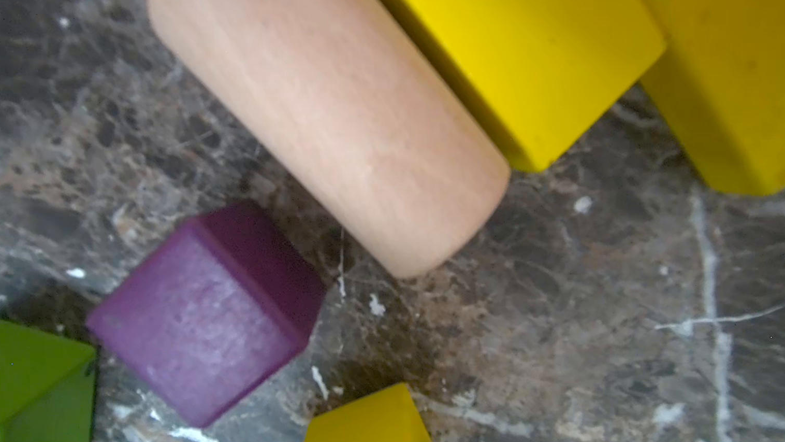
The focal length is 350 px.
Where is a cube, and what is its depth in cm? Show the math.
Position in the image: (207, 319)
Opposite edges: (156, 250), (274, 371)
Apparent size = sqrt((274 - 156)**2 + (371 - 250)**2) = 169 px
Actual size ~ 2.8 cm
Depth = focal length * actual size / apparent size = 350 * 2.8 / 169 = 5.8 cm
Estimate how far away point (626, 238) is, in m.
0.089
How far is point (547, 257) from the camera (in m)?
0.090
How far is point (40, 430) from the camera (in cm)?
8.1
